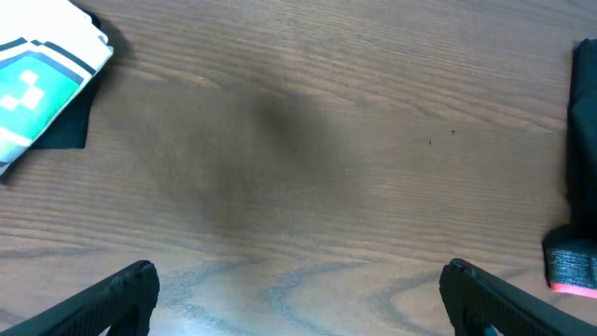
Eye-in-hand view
whats closer to the camera point (529,261) or point (450,30)

point (529,261)

Point (143,133) nearer to the lens than point (381,44)?

yes

quick q: point (367,244) under 580 mm from the cam?

yes

